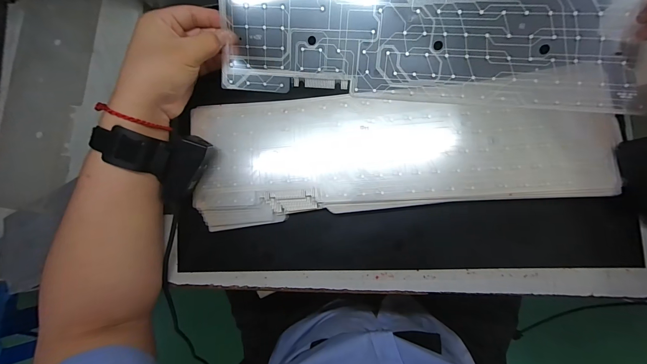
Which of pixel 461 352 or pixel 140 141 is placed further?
pixel 461 352

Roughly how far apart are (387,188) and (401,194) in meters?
0.015

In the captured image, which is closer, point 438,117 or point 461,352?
point 438,117

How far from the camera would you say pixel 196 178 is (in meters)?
0.321

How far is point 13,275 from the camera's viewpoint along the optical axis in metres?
0.348

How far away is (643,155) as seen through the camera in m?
0.259

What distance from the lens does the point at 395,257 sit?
30.9 centimetres

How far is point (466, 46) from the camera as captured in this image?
0.922ft

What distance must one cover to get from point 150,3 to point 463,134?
410mm

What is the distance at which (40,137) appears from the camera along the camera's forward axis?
1.256ft

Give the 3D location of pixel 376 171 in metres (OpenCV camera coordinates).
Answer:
(0.054, -0.010, 0.298)

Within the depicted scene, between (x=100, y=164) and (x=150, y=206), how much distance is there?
58 mm

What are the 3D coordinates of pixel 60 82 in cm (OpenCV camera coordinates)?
(-34.8, -13.1, 38.9)

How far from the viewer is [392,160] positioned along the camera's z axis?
0.297 m

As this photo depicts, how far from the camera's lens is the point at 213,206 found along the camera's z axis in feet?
1.060

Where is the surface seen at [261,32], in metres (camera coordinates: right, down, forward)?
(-0.065, -0.155, 0.305)

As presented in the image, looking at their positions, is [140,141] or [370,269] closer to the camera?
[140,141]

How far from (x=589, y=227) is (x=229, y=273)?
37.3 cm

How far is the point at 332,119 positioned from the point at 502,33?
0.176 meters

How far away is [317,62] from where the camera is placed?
12.06 inches

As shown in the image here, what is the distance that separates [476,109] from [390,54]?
0.102 meters
